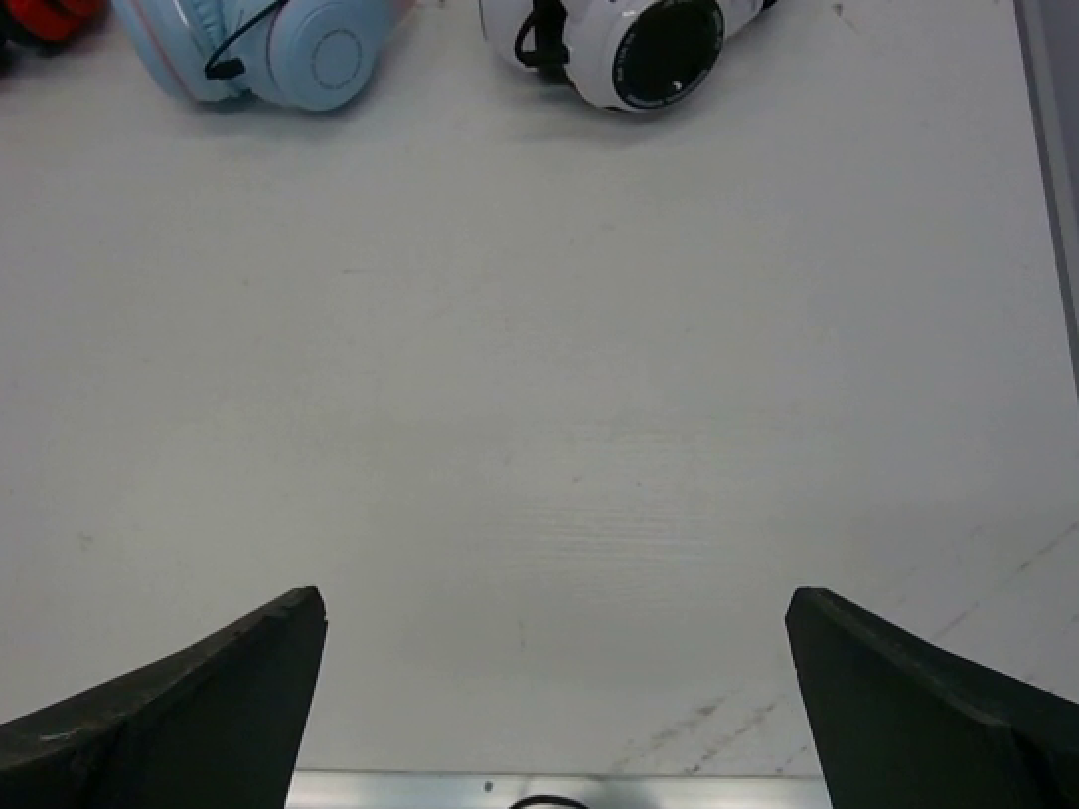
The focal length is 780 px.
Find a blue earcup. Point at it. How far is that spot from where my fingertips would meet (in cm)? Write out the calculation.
Where the fingertips would meet: at (551, 597), depth: about 14.9 cm
Blue earcup: at (175, 26), depth: about 41.3 cm
Ahead = object depth - fingertip depth = 41.3 - 14.9 = 26.4 cm
Right of the fingertips: about -20.5 cm
Down from the fingertips: about -26.3 cm
Distance = sqrt(ahead^2 + right^2 + down^2) = sqrt(26.4^2 + (-20.5)^2 + (-26.3)^2) = 42.5 cm
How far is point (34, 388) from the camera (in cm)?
44.4
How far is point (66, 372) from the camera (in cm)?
44.5
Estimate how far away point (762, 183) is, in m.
0.448
